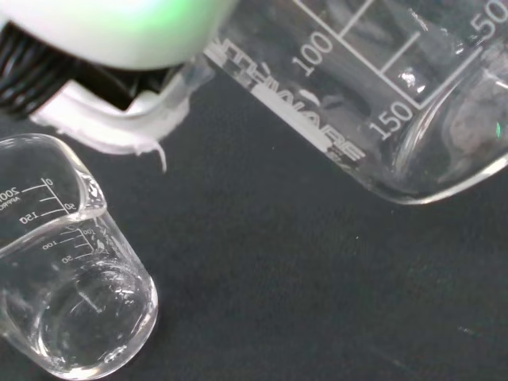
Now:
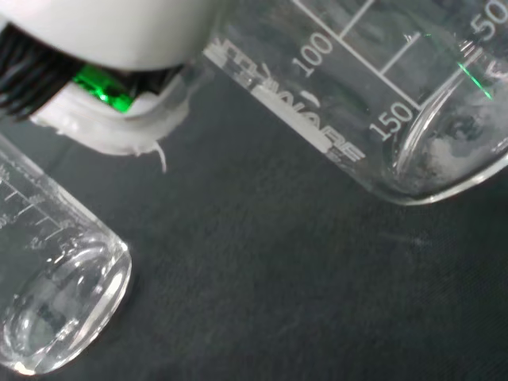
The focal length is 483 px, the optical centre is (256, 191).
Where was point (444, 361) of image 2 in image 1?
out of view
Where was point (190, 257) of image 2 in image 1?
[215, 311]
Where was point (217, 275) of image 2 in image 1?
[242, 336]
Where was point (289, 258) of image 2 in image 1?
[303, 342]
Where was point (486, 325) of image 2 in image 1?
out of view
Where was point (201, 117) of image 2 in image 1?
[215, 163]
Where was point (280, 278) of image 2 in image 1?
[296, 357]
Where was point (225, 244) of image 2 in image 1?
[248, 310]
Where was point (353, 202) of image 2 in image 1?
[353, 311]
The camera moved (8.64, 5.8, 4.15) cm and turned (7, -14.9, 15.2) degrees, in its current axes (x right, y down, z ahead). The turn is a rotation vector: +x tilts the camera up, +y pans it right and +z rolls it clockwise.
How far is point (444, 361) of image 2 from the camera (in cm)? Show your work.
In image 1: out of view, so can't triangulate
Estimated depth ≈ 10.9 cm
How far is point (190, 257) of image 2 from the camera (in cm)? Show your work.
In image 1: (215, 311)
Lens distortion: small
Corrected for the turn = (215, 311) rotated by (-7, 14.9, -15.2) degrees = (385, 369)
Shift in x = 385 - 190 = 195 px
Pixels from centre = 385 - 256 = 129 px
Depth = (focal length * move right - pixels from centre * move ahead) / shift = (483 * 8.64 - 129 * 4.15) / 195 = (4173.12 - 535.35) / 195 = 3637.77 / 195 = 18.7 cm
